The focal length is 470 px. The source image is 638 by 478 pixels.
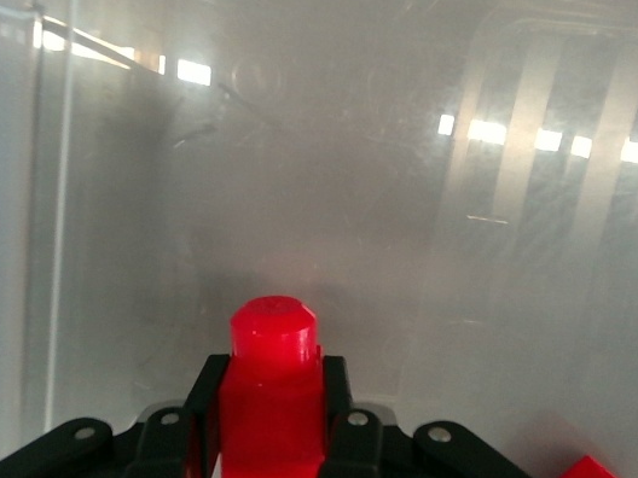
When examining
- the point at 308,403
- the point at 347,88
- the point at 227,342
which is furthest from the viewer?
the point at 227,342

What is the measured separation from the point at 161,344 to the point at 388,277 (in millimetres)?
90

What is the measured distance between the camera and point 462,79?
15.5cm

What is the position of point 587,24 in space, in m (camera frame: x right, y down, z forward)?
(0.087, -0.069, 0.151)

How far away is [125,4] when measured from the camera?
0.151 m

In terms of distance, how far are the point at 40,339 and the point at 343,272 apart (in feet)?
0.400

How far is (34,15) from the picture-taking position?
0.501 feet

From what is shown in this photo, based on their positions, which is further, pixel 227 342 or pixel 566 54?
pixel 227 342

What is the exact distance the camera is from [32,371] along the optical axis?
0.603 feet

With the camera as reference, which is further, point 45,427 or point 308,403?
point 45,427

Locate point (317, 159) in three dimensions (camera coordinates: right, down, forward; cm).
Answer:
(-0.1, -2.7, 16.2)

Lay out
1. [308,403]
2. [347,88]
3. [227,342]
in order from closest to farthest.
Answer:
[308,403] < [347,88] < [227,342]

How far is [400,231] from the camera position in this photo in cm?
16.8

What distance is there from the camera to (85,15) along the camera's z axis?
0.498 feet

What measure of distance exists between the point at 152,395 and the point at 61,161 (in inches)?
3.78

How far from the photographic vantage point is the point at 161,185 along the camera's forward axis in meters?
0.165

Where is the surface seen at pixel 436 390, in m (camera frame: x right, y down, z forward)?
(0.045, 0.058, 0.182)

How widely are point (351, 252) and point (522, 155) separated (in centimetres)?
6.8

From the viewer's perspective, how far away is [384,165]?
0.532ft

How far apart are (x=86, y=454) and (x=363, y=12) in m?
0.146

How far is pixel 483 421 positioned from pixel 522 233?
0.249 ft

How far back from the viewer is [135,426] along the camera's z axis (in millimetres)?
125
